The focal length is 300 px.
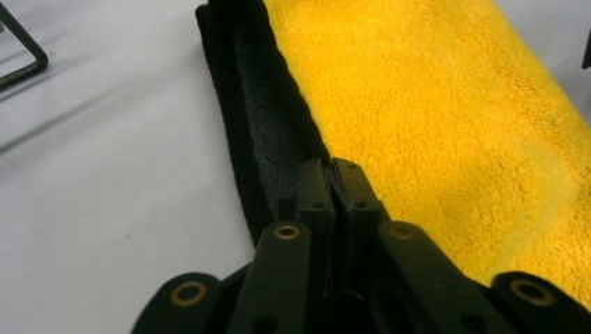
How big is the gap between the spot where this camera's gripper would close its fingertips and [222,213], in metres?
0.040

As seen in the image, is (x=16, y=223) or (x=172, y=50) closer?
(x=16, y=223)

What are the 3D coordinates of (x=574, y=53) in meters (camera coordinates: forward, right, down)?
(0.180, 0.167, -0.068)

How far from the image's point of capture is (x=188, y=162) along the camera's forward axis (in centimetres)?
12.4

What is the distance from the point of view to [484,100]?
148 millimetres

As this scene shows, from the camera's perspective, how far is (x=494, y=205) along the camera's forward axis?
0.362ft

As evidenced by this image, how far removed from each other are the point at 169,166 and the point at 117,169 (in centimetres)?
2.0

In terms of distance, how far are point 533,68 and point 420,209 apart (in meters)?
0.121

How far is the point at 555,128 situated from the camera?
0.453ft

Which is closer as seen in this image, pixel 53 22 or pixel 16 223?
pixel 16 223

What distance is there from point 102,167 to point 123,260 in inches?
1.51

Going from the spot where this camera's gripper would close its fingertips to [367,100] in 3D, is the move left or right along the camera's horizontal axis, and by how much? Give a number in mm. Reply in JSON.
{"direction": "right", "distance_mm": 23}

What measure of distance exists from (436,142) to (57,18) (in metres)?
0.182

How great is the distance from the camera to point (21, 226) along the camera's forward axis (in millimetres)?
107

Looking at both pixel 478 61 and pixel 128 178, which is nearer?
pixel 128 178

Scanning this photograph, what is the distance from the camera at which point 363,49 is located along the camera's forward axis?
0.493 ft

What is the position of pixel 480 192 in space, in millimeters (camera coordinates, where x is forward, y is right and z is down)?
(113, 69, 10)

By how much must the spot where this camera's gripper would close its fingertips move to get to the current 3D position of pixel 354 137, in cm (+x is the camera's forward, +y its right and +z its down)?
(1.7, 1.6, -2.0)

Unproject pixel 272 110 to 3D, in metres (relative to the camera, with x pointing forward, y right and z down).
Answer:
(0.121, -0.009, -0.023)

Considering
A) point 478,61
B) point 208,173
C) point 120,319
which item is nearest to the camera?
point 120,319

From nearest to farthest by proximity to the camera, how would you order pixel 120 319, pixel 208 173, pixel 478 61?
pixel 120 319
pixel 208 173
pixel 478 61

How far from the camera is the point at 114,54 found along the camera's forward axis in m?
0.139

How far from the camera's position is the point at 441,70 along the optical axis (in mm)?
153

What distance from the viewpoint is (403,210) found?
0.107m

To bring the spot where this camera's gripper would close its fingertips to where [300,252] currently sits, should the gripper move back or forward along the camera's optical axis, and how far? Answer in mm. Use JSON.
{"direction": "back", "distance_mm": 53}

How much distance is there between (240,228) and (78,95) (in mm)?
92
